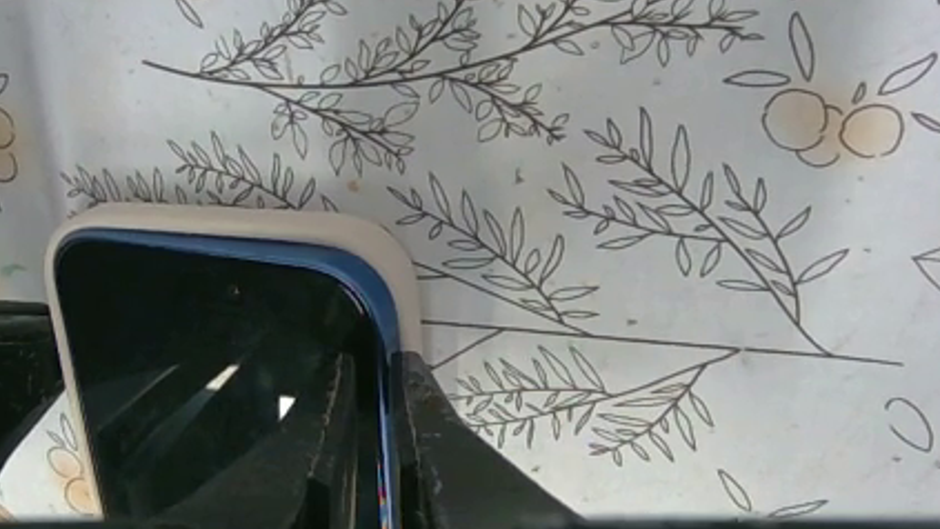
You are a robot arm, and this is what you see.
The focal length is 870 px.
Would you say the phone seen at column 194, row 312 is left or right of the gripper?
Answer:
The phone seen at column 194, row 312? left.
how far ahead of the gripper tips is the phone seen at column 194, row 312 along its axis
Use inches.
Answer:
0.6 in more.
